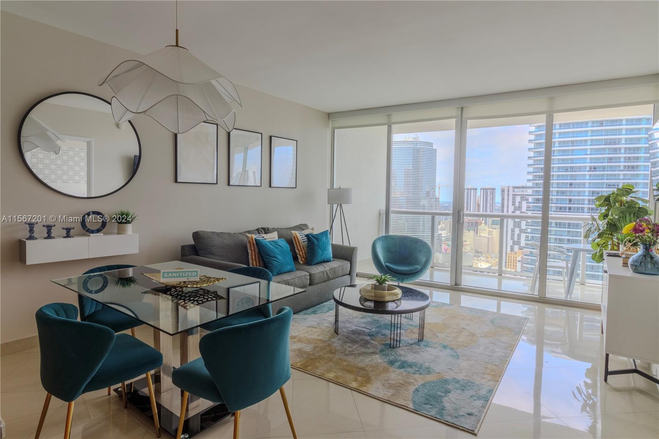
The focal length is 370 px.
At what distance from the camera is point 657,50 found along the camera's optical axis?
335cm

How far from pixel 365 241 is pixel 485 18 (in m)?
4.08

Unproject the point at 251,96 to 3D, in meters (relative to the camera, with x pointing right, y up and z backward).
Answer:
(-1.02, 1.61, -4.77)

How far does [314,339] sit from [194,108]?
7.27 feet

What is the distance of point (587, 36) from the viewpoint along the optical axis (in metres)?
3.08

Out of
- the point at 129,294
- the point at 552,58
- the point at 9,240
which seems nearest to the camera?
the point at 129,294

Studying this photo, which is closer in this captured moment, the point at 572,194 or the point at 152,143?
the point at 152,143

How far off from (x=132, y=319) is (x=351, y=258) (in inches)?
119

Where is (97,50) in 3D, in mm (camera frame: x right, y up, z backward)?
(-2094, 1522, -3299)

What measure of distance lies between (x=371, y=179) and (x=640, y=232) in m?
4.01

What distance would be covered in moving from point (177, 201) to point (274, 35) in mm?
2032

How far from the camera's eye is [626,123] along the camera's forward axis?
4.30 metres

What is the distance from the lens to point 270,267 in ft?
13.1

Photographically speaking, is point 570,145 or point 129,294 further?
point 570,145

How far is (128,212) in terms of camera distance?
11.3 ft

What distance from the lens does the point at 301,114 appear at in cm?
566

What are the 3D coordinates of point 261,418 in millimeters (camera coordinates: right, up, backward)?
(-408, -1193, -2189)

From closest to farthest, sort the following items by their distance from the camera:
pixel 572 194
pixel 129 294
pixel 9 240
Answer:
pixel 129 294
pixel 9 240
pixel 572 194

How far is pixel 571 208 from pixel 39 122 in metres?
5.68

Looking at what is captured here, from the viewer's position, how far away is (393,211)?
19.4 ft

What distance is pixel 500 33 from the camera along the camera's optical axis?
3.03 metres

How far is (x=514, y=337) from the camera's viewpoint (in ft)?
11.4

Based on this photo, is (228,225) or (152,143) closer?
(152,143)
